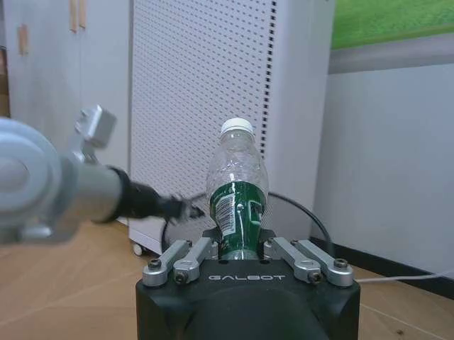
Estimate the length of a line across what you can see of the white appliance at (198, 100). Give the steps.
Actual size ≈ 60.0 cm
Edge pixels: (131, 99), (322, 103)
Size in the image = √((322 - 131)² + (103 - 99)²) = 191 px
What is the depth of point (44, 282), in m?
0.787
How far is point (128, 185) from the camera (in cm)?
32.1
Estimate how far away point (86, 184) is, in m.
0.269
